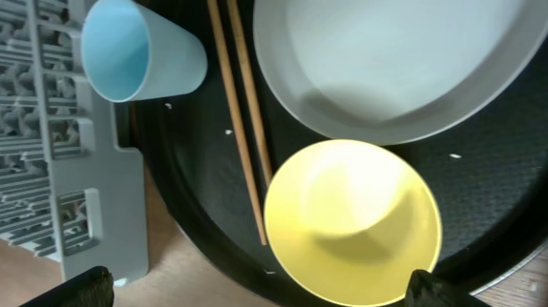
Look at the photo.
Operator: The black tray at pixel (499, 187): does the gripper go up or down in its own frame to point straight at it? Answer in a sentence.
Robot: In the gripper's own frame, the vertical direction toward the black tray at pixel (499, 187) is down.
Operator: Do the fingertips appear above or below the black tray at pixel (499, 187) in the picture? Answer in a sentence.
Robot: The fingertips appear below the black tray at pixel (499, 187) in the picture.
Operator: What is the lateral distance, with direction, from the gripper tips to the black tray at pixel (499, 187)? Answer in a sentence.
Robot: The side-to-side move that centers the gripper on the black tray is 16.2 centimetres to the right.
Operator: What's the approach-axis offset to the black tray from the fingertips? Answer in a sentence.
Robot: The forward offset of the black tray from the gripper's fingertips along the gripper's pointing direction is 11.3 centimetres.
